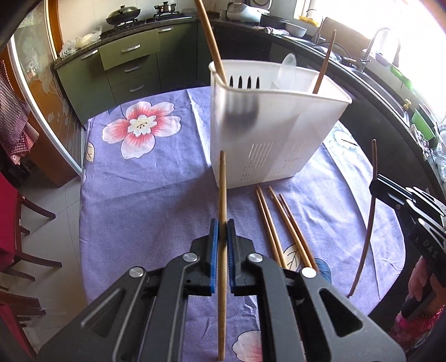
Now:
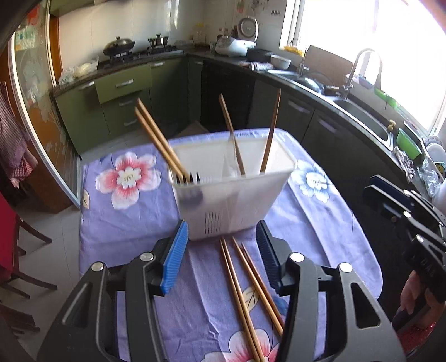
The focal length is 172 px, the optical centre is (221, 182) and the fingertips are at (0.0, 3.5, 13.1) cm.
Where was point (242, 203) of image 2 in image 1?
[295, 135]
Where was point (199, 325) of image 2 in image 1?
[232, 299]
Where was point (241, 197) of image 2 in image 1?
[298, 124]
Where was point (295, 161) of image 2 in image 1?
[348, 96]
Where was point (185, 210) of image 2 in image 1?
[229, 137]
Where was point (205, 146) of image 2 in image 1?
[249, 65]
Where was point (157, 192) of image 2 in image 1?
[177, 138]
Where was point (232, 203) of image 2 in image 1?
[285, 133]
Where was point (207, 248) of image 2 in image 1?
[240, 199]
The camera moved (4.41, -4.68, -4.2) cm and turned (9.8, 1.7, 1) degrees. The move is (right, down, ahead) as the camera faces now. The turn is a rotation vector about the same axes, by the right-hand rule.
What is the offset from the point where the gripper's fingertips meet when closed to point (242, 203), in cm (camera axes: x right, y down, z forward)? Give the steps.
Match in image 1: (295, 135)
Lens distortion: too large to triangulate
Depth ~ 20.9 cm
Right of the camera = (x - centre x) * depth / focal length = (242 - 221) * 20.9 / 172 = 2.6 cm
Down from the camera = (y - centre y) * depth / focal length = (203 - 182) * 20.9 / 172 = 2.6 cm
Offset = (right, down, depth) - fingertips = (2.6, 2.6, 20.9) - (0.0, 3.5, 13.1) = (2.6, -0.9, 7.8) cm
If I closed now, would that point be between the fingertips? no
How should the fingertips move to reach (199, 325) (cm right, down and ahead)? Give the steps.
Match in image 1: (232, 299)
Lens distortion: too large to triangulate
Depth ~ 18.5 cm
Right of the camera ~ -3.2 cm
Down from the camera ~ 21.0 cm
Offset = (right, down, depth) - fingertips = (-3.2, 21.0, 18.5) - (0.0, 3.5, 13.1) = (-3.2, 17.5, 5.4) cm
If I closed now, would that point be between the fingertips? no
